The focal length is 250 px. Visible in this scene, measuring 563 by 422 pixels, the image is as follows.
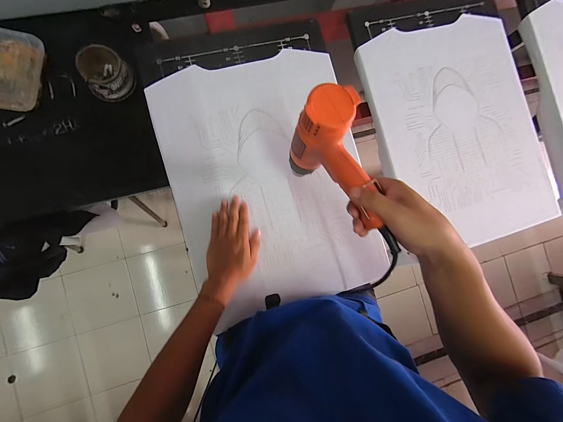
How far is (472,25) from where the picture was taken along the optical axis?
2.027 ft

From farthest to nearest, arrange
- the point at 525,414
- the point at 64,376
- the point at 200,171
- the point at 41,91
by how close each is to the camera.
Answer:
the point at 64,376
the point at 41,91
the point at 200,171
the point at 525,414

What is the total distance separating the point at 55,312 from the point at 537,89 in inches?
89.83

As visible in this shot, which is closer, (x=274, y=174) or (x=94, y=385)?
(x=274, y=174)

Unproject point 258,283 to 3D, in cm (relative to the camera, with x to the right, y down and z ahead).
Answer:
(-4.7, 14.7, 50.2)

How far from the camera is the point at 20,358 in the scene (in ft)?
4.62

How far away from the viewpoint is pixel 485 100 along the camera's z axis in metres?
0.63

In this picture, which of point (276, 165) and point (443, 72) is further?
point (443, 72)

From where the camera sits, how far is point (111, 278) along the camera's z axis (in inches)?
53.32

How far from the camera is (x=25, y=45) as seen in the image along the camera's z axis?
1.774ft

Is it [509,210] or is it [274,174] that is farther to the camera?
[509,210]

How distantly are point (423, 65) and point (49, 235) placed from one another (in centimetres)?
98.7

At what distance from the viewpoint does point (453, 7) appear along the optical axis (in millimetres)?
629

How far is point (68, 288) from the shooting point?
133.4 centimetres

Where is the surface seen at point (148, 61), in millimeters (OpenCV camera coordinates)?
(-284, -319, 527)

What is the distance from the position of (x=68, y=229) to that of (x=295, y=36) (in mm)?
747

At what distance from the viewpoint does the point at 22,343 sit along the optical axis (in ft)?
4.68

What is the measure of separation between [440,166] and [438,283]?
376 millimetres

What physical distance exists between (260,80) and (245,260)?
38.0cm

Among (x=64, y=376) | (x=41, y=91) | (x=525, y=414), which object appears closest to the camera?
(x=525, y=414)

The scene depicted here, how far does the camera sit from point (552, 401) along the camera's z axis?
249 millimetres

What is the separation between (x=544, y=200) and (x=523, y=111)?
22.7cm

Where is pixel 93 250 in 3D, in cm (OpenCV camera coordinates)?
(-101.5, 21.4, 134.0)
